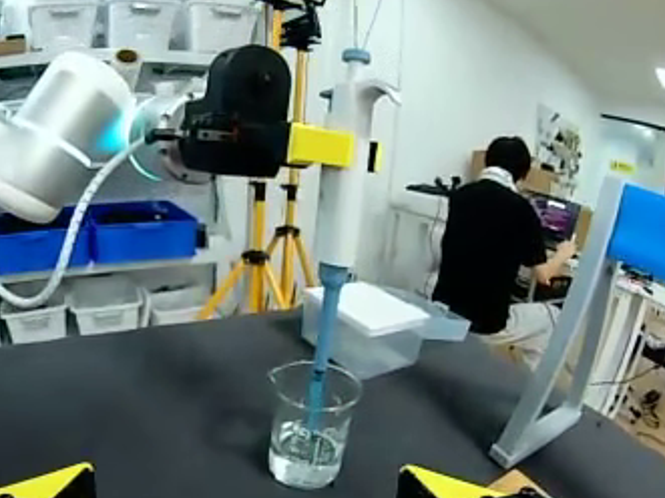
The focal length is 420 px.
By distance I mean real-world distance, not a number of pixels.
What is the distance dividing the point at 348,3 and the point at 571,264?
6.496 feet

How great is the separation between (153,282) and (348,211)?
1.954 meters

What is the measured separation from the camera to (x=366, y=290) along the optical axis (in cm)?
55.3

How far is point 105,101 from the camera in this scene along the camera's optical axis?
1.173 feet

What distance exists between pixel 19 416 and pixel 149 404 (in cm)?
13.2

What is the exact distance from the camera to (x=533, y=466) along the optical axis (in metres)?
0.335

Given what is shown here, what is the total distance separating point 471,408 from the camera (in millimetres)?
425

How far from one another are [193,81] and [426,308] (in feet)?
4.042

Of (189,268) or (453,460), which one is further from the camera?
(189,268)

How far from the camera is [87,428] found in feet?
0.983

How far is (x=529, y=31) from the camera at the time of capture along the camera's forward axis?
354.5 cm

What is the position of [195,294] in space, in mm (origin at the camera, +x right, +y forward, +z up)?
(-668, 1996, -215)

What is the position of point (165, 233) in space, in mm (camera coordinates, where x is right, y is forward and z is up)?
(-634, 1543, 70)

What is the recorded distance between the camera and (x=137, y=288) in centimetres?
173.8

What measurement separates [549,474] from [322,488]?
225mm

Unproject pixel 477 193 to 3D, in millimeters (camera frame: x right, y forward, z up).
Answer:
(577, 1614, 232)

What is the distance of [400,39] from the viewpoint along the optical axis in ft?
8.875

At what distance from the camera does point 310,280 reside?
86.44 inches

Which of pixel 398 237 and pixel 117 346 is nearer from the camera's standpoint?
pixel 117 346

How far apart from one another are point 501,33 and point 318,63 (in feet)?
6.807

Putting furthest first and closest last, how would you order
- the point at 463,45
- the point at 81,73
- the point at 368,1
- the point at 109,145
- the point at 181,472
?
1. the point at 463,45
2. the point at 368,1
3. the point at 109,145
4. the point at 81,73
5. the point at 181,472

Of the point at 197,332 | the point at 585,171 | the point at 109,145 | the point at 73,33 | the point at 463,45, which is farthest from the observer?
the point at 585,171

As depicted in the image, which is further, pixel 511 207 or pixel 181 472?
pixel 511 207
